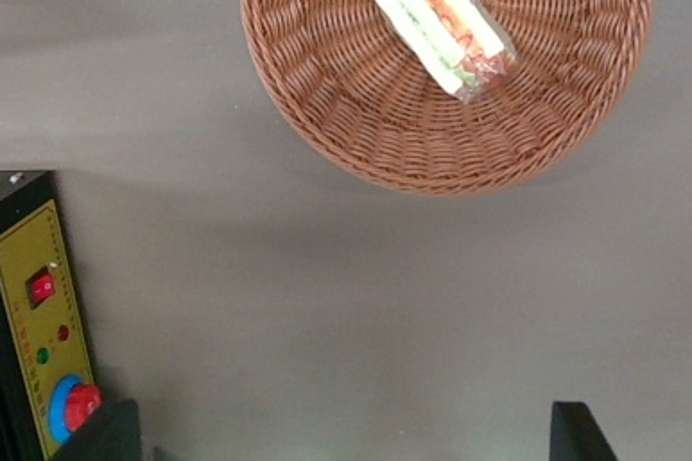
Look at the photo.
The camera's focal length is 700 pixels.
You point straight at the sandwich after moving 34 millimetres right and 120 millimetres up.
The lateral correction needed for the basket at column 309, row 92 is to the left.
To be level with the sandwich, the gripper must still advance 317 millimetres.
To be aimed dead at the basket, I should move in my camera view up.
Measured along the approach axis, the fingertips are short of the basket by 393 millimetres.
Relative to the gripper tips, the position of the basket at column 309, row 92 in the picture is higher.
